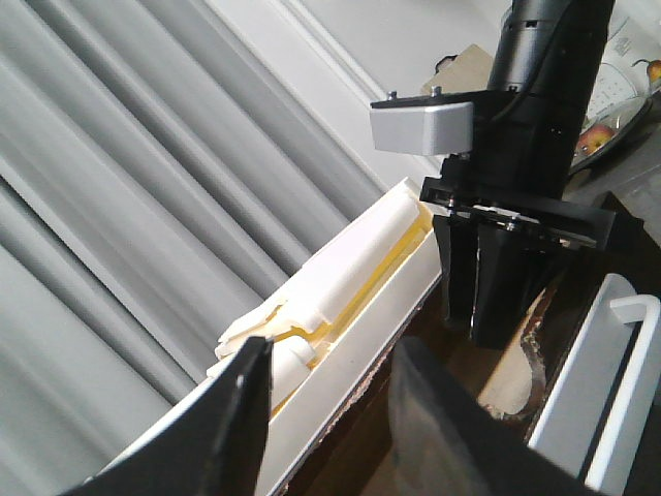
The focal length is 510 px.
* **white tray position in the image:** 338,306
